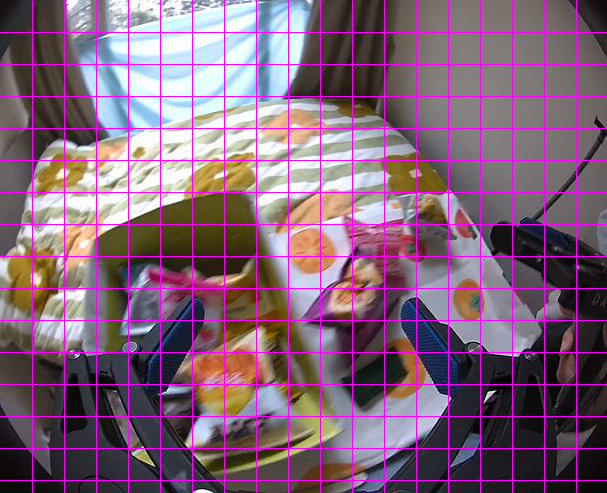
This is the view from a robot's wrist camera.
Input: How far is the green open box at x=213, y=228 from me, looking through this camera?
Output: 31.8 cm.
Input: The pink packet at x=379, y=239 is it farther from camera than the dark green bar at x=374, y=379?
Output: Yep.
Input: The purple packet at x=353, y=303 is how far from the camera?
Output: 26.9 cm.
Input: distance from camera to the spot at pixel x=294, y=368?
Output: 23.3 cm.
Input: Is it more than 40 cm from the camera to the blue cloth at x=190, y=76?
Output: Yep.
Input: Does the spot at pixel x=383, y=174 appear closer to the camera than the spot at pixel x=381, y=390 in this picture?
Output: Nope.
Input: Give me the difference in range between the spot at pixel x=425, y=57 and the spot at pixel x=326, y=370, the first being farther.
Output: 46.8 cm.
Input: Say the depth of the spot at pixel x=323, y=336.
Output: 30.4 cm.
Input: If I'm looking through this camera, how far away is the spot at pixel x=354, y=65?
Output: 105.6 cm.
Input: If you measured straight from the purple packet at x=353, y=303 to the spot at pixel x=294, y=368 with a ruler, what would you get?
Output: 10.5 cm.
